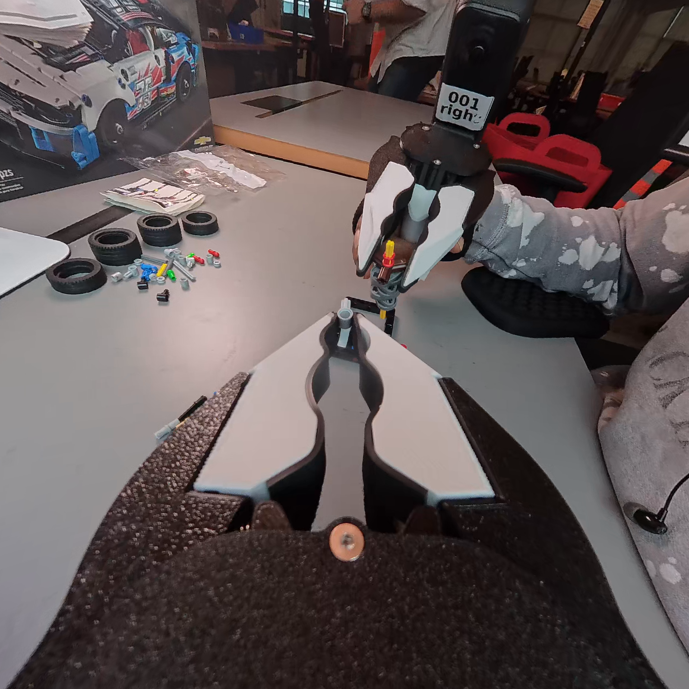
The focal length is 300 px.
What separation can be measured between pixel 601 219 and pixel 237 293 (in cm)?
41.3

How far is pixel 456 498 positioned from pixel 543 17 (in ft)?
23.142

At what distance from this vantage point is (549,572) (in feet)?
0.166

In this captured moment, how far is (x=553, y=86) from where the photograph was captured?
422.6 cm

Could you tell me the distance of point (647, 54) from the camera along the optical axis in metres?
4.276

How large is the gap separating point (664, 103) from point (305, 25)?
477.3 cm

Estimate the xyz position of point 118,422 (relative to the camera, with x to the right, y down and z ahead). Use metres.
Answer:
(-0.155, 0.054, 0.206)

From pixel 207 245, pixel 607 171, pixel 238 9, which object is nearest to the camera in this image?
pixel 207 245

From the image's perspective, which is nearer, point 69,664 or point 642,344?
point 69,664

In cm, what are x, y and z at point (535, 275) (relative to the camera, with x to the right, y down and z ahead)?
(23.2, -8.2, 36.4)

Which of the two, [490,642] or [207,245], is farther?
[207,245]

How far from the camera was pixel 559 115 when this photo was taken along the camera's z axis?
3.827 meters

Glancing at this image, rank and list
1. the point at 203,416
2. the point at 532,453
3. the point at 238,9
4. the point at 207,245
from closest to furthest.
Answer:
the point at 203,416 → the point at 532,453 → the point at 207,245 → the point at 238,9

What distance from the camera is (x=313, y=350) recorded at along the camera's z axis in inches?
4.24

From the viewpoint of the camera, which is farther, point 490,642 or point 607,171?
point 607,171

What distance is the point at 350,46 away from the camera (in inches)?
152.60

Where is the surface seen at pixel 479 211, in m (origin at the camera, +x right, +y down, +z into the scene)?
(0.098, -0.096, 0.217)

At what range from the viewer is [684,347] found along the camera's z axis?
230 millimetres

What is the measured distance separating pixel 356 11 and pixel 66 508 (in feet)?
7.693

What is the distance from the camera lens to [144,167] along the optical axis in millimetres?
470

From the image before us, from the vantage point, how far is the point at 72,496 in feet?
0.565

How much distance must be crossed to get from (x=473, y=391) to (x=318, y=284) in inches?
8.04
